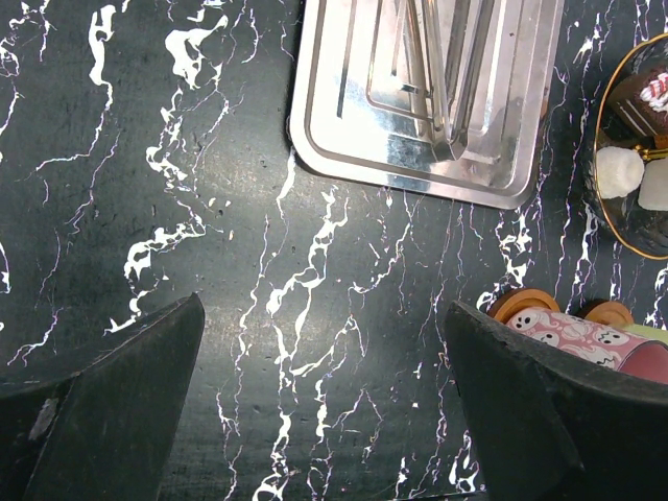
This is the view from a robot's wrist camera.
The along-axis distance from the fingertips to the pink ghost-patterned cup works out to 5.7 cm.
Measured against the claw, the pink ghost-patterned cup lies right.
